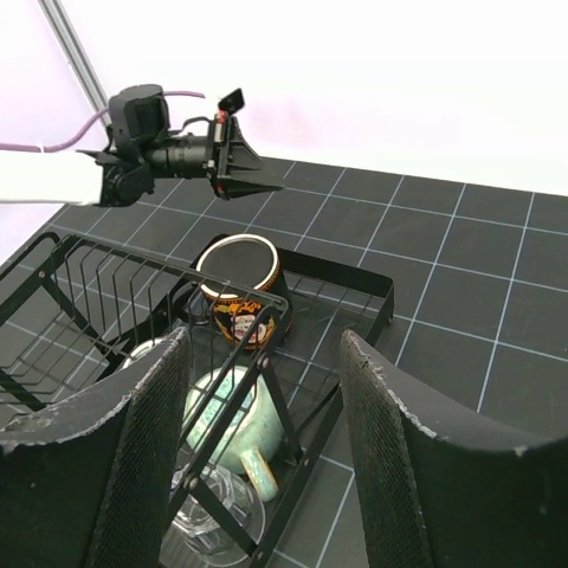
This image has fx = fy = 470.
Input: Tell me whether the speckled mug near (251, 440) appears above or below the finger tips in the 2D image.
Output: below
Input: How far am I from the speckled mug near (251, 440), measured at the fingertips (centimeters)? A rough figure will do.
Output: 33
